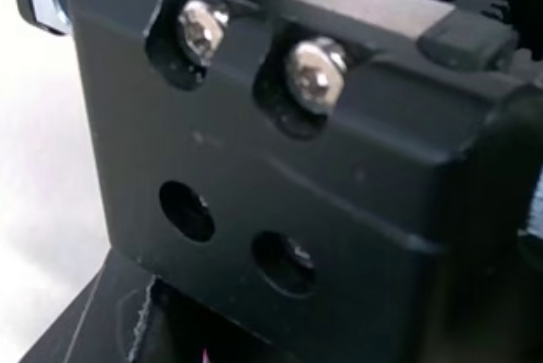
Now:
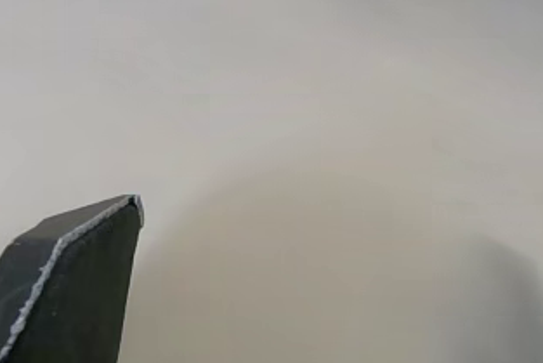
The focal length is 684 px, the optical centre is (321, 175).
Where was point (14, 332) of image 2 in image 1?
on the gripper
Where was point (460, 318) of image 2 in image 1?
out of view
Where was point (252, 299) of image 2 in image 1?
out of view
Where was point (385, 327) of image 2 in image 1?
out of view
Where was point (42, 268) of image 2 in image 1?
on the gripper
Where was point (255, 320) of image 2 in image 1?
out of view
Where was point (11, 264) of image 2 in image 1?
on the gripper
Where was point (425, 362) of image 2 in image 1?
out of view
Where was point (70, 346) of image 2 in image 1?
on the gripper
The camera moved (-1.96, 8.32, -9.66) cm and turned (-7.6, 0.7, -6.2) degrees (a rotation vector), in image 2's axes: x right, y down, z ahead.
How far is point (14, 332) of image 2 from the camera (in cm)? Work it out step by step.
In image 1: it moves with the camera, so can't triangulate
Depth ~ 6.2 cm
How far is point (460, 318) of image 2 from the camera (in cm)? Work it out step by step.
In image 1: out of view, so can't triangulate
Depth ~ 11.4 cm
